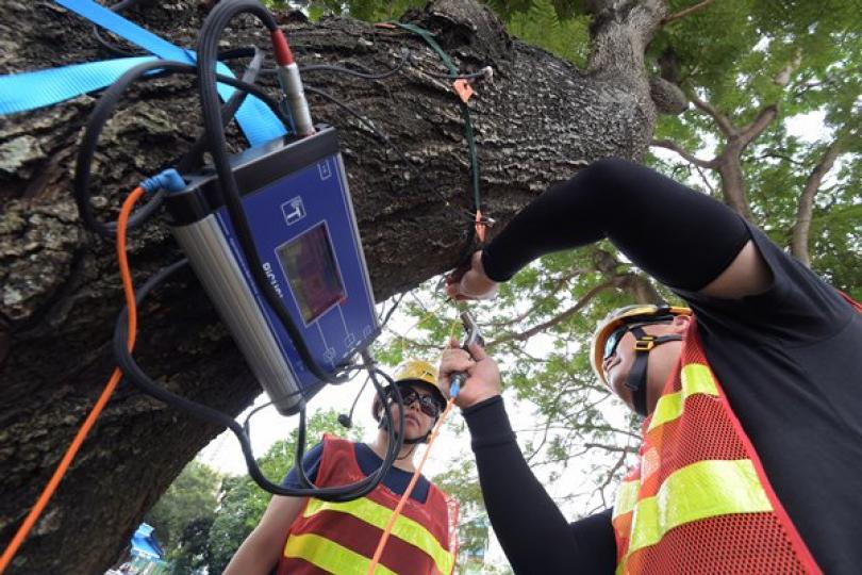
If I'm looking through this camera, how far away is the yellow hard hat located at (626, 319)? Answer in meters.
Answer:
1.250 meters
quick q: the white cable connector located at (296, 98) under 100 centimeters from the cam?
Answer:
yes
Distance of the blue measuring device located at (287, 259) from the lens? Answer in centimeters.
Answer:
54.0 centimeters
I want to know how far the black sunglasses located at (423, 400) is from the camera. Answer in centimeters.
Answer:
156.5 centimeters
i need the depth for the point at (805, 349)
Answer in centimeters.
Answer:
58.7 centimeters
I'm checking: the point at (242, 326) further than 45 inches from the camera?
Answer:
no
